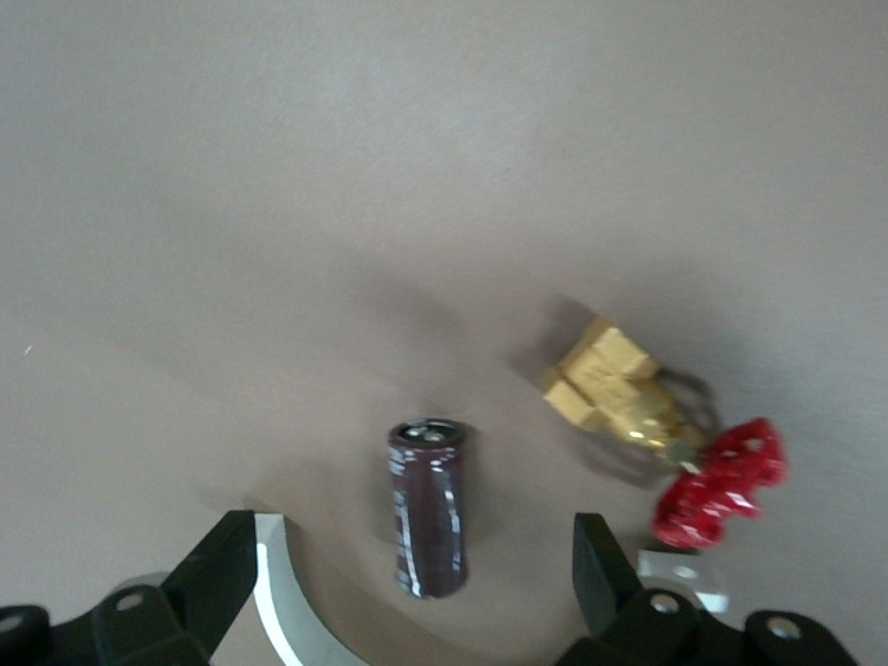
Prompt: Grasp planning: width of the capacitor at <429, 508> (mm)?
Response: 26 mm.

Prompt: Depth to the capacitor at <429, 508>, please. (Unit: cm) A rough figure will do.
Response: 20 cm.

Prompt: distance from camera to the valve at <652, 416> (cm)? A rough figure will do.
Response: 18 cm.

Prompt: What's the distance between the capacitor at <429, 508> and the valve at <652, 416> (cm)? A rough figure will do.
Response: 9 cm.

